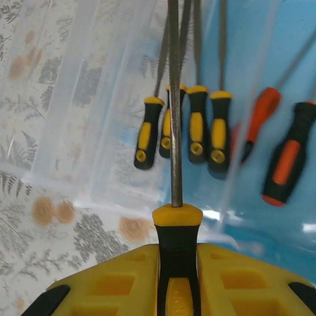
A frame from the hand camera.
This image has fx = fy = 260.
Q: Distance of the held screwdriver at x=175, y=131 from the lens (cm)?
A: 8.4 cm
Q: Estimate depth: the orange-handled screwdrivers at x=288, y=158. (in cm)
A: 21.4 cm
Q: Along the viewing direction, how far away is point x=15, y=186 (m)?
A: 0.396 m
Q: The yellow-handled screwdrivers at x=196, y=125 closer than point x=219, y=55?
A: yes
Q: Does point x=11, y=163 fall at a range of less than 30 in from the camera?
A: yes
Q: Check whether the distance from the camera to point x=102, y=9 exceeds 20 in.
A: no
